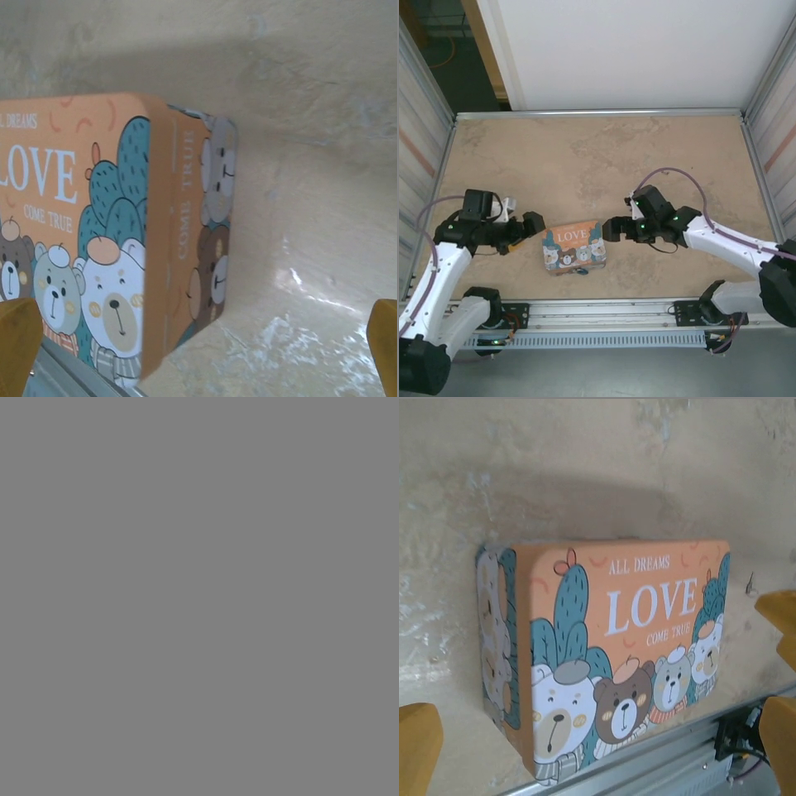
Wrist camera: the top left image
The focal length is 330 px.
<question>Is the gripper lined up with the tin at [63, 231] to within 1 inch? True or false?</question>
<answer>false</answer>
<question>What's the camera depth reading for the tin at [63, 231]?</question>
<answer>6.3 inches</answer>
